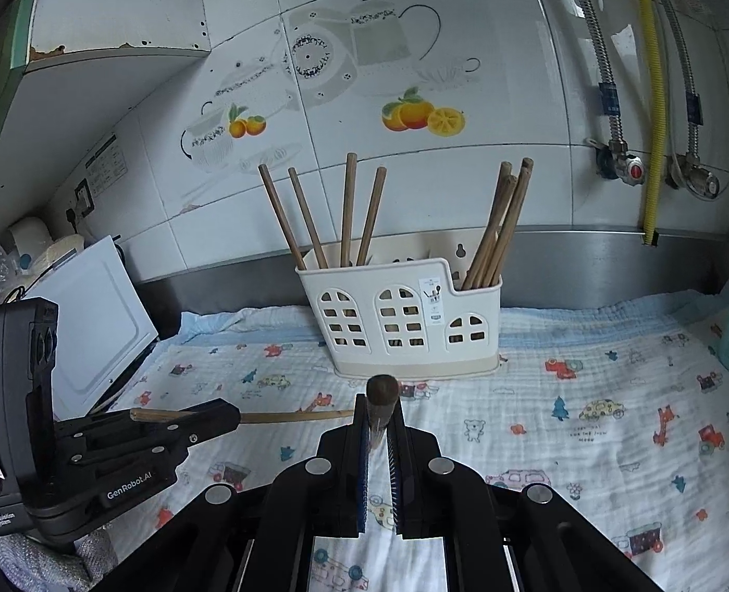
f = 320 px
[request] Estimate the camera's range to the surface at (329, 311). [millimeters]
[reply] 325 mm.
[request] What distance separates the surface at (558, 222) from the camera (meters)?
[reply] 0.358 m.
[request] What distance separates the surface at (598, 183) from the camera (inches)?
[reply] 12.3 in.
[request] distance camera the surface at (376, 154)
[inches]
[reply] 15.1 in.
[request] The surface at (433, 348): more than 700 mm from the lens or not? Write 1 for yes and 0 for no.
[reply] 0
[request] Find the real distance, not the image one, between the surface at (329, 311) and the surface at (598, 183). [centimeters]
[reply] 37.4 cm.
